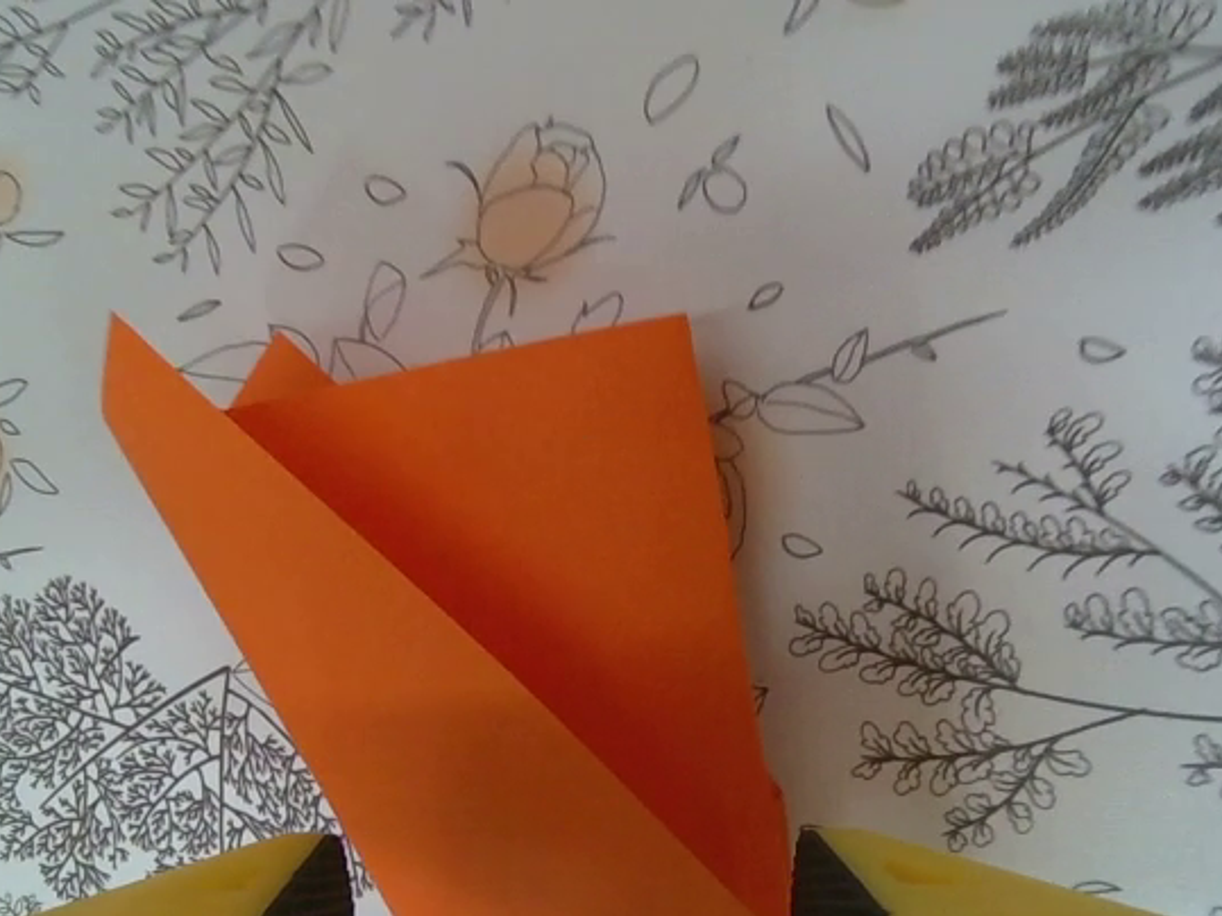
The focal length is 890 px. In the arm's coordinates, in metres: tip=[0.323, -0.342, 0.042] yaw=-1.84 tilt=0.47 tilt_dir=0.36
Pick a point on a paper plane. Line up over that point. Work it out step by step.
Paper plane: pixel (504, 615)
Where the gripper would land: (586, 845)
Offset right in the image ≈ -0.013 m
Offset up in the image ≈ 0.023 m
Image right, in the arm's axes = (cos(yaw), sin(yaw)) = (cos(-1.84), sin(-1.84)) = (-0.266, -0.964)
Image up, in the arm's axes = (-sin(yaw), cos(yaw)) = (0.964, -0.266)
Move = offset right × image right + offset up × image up = -0.013 × (-0.266, -0.964) + 0.023 × (0.964, -0.266) = (0.026, 0.006) m
Goal = tip + move = (0.323, -0.342) + (0.026, 0.006) = (0.349, -0.336) m
Length of the move = √(0.026² + 0.006²) = 0.027 m
Lined up before moving (within 0.02 m)? 0.027 ≥ 0.02, so no
